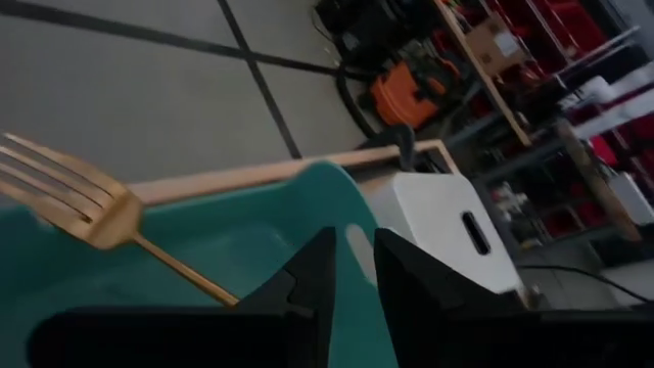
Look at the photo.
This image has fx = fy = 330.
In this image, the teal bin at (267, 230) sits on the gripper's left.
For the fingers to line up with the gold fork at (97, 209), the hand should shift 0.10m to the left.
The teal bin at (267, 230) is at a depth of 0.25m.
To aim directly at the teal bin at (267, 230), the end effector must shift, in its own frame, down.
